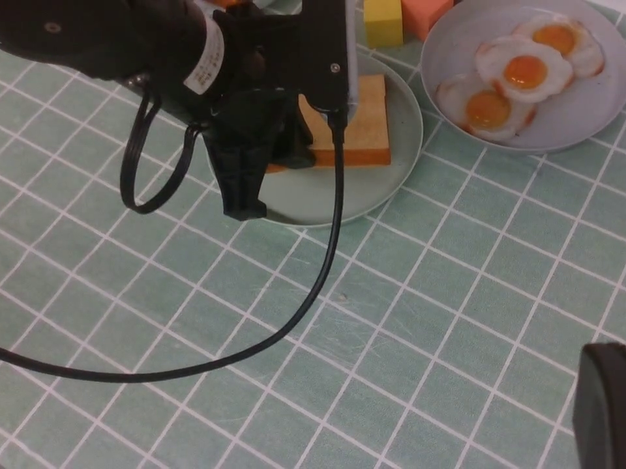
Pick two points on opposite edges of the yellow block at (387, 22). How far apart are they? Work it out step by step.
Actual span ≈ 3.4 cm
Edge pixels: (364, 24), (402, 22)
Span in the image = √((402 - 364)² + (24 - 22)²) = 38 px
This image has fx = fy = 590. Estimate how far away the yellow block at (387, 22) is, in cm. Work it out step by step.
Distance = focal length × actual span / span in the image = 590 × 3.4 / 38 = 52.8 cm
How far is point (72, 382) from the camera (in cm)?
45.0
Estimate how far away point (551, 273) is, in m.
0.47
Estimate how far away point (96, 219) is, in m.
0.51
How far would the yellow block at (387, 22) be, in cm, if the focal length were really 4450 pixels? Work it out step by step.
Distance = focal length × actual span / span in the image = 4450 × 3.4 / 38 = 398.2 cm
